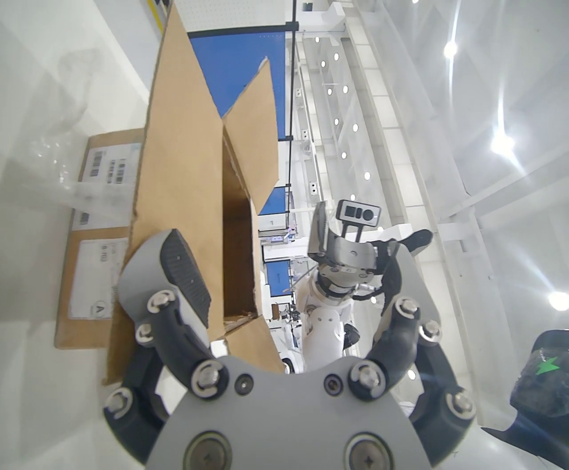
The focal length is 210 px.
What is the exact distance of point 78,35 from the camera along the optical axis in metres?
0.22

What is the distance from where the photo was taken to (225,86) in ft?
7.42

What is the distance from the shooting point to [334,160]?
8.27 m

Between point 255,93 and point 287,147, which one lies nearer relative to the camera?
point 255,93

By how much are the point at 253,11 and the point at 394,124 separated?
646.9 centimetres

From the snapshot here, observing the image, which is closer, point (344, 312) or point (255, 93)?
point (255, 93)

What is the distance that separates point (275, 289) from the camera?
799.2 cm

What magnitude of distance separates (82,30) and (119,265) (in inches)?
11.59

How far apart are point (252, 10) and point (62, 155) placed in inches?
91.98

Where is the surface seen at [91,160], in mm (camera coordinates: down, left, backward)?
(-85, 228, -230)

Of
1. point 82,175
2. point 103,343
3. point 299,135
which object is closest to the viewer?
point 103,343

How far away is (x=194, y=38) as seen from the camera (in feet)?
5.96

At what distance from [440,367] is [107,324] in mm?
239

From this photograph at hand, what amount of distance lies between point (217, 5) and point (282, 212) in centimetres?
427.2

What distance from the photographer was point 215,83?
87.46 inches

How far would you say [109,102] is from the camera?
275 millimetres

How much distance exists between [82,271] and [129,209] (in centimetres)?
7.0

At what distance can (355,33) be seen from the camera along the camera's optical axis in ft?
23.35

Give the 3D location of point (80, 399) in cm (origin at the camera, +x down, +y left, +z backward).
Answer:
(16.7, 21.4, -19.4)

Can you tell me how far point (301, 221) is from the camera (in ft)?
25.82

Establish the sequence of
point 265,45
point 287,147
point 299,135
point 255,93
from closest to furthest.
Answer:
point 255,93
point 265,45
point 287,147
point 299,135

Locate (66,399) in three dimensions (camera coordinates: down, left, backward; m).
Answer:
(0.158, 0.215, -0.180)

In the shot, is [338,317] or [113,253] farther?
[338,317]
